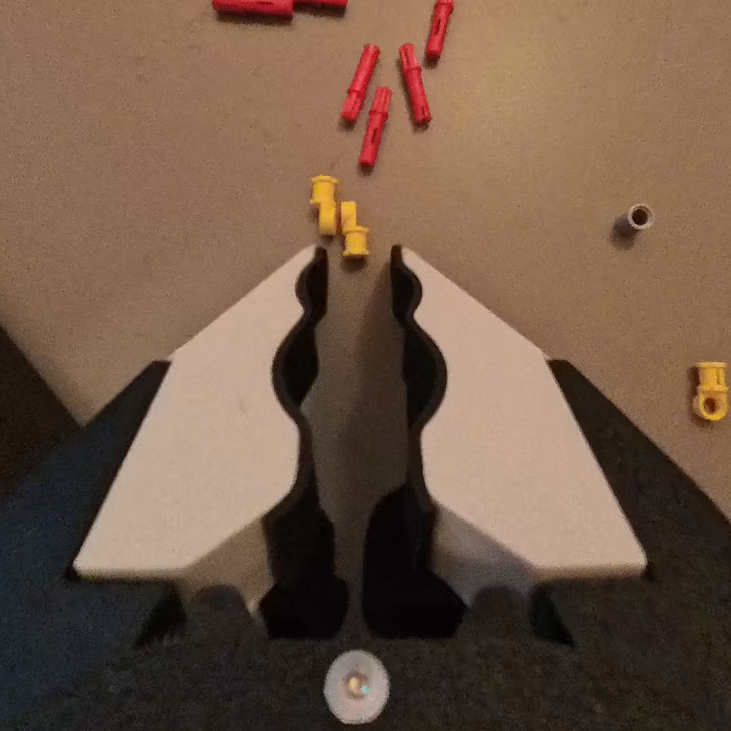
<question>From where this photo was taken, how far away is the small yellow connector at pixel (327,204)? Tell me briefly.</question>
<answer>Roughly 15.0 centimeters.</answer>
<question>How far from the camera would you say the grey bush at pixel (635,220) is? Tell me briefly.</question>
<answer>Around 15.5 centimeters.</answer>
<question>Tell me the distance from the camera to pixel (304,631). Tell me briefly.</question>
<answer>Looks like 15.3 centimeters.</answer>
